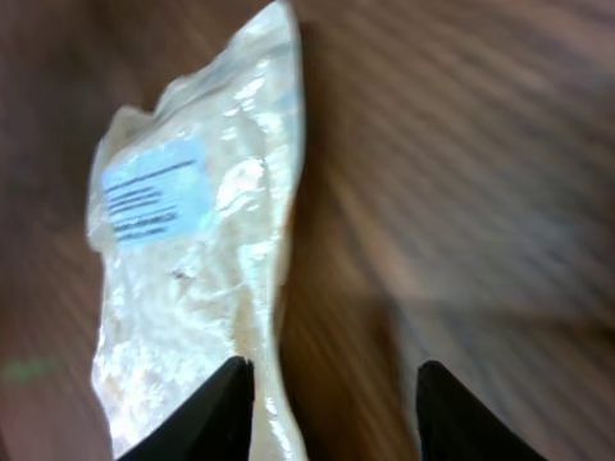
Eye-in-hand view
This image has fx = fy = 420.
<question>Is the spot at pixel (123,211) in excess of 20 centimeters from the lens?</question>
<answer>No</answer>
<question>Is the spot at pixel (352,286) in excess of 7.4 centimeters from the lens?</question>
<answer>Yes</answer>
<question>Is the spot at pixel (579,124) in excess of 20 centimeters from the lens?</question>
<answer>No</answer>
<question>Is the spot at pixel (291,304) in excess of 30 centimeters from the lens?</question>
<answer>No</answer>
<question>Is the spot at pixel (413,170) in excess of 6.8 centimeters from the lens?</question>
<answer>Yes</answer>
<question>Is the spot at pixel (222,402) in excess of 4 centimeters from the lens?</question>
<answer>Yes</answer>
